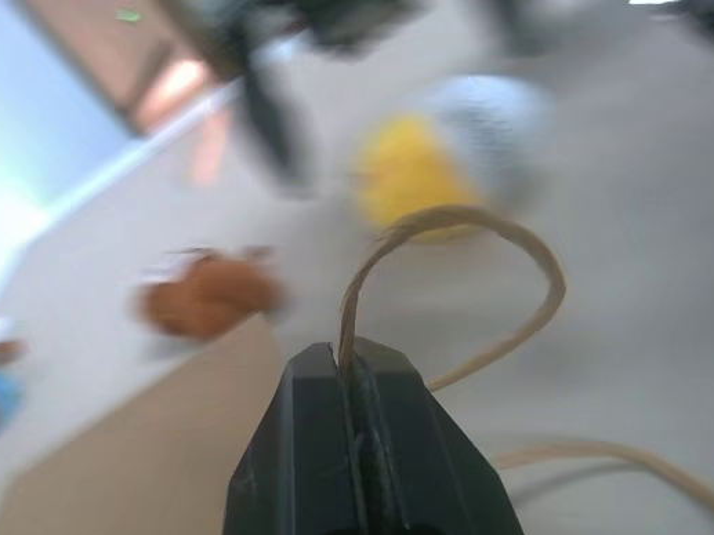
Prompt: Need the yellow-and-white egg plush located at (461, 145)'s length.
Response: My estimate is 9 cm.

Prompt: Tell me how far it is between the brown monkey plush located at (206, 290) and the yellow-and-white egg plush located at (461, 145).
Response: About 16 cm.

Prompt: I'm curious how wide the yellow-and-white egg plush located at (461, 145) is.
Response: It's about 6 cm across.

